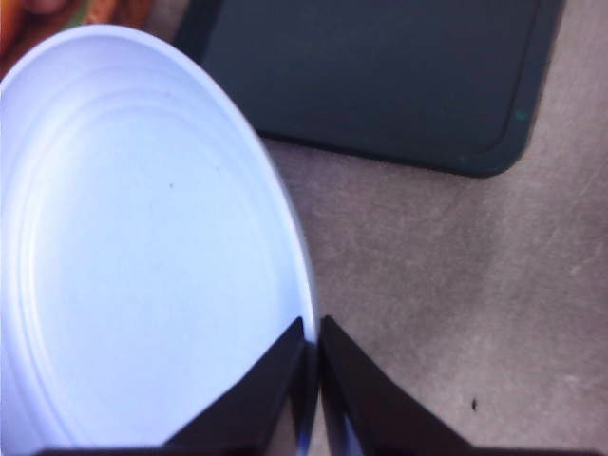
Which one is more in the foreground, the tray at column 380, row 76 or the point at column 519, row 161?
The point at column 519, row 161.
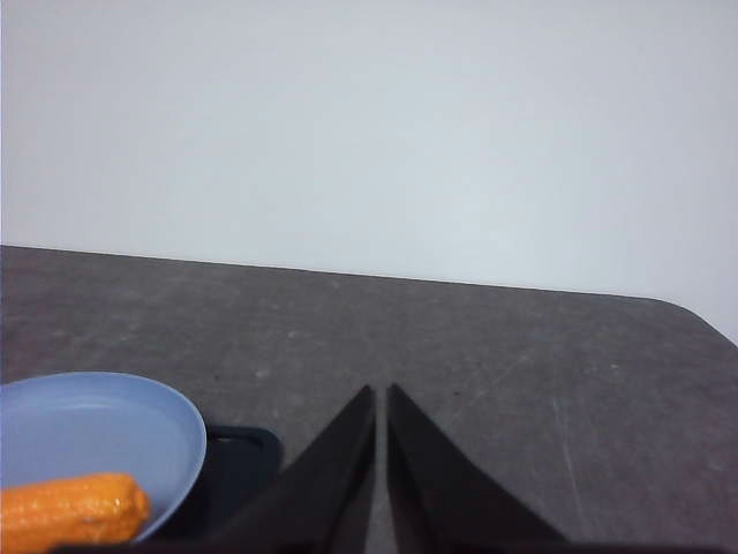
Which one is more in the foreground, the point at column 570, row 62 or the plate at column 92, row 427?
The plate at column 92, row 427.
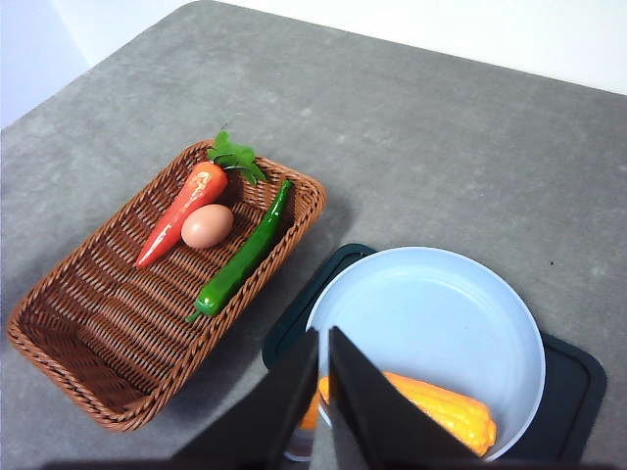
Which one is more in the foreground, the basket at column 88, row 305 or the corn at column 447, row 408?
The corn.
